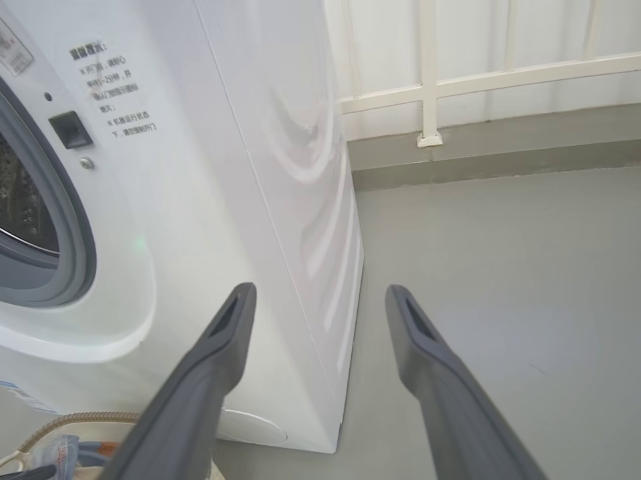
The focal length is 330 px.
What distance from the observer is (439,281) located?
2.151 ft

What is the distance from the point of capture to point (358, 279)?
0.65 meters

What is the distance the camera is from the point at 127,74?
15.6 cm

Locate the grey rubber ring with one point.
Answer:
(78, 253)

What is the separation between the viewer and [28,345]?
37.8cm

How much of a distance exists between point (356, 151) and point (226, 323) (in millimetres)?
994

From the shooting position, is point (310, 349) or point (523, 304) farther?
point (523, 304)

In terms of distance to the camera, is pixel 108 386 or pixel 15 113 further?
pixel 108 386

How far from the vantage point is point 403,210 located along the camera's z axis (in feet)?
2.92

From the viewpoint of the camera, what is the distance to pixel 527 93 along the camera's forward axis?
3.078ft

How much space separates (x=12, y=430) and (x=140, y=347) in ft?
1.72

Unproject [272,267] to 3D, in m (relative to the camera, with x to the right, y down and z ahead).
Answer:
(-0.037, 0.021, 0.255)

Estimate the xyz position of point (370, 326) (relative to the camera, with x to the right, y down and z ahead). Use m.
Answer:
(0.090, 0.156, 0.599)

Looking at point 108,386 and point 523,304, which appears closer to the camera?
point 108,386

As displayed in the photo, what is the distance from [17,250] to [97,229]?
253 millimetres

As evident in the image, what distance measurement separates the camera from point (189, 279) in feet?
0.78

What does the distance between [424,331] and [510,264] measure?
0.66 meters

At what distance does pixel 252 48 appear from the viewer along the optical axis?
0.23 metres
